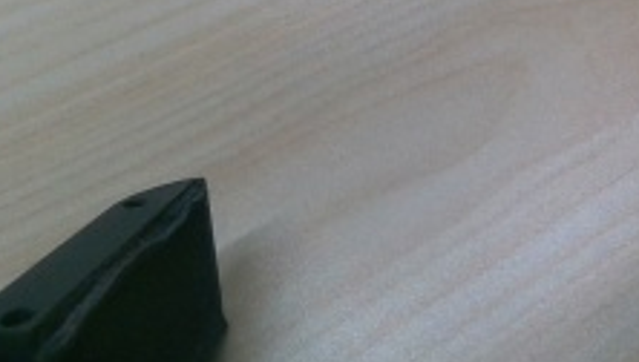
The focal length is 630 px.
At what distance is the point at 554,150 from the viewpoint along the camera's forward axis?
109 millimetres

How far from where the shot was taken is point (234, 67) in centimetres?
12.9

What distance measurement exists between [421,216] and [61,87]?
0.251 feet

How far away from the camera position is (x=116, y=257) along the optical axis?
74 mm

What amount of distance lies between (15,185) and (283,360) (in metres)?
0.061

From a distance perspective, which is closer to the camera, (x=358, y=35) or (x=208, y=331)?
(x=208, y=331)

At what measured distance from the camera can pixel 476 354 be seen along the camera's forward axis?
0.316 feet

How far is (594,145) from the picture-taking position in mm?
108

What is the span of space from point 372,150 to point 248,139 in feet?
0.077

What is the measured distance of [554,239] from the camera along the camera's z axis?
0.333 feet

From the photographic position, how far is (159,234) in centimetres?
8.0

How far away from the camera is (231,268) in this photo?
0.363 ft

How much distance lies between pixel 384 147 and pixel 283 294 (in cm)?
3.2

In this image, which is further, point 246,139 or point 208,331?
point 246,139

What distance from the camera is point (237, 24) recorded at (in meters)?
0.134

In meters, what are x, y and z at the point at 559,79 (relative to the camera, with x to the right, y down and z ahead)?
(0.046, -0.020, 0.115)

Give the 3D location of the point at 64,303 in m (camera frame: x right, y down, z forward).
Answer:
(-0.024, 0.012, 0.066)

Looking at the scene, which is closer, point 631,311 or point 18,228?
point 631,311

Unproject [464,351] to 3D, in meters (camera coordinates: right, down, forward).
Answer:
(0.023, 0.027, 0.097)

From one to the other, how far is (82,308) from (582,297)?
0.072 m
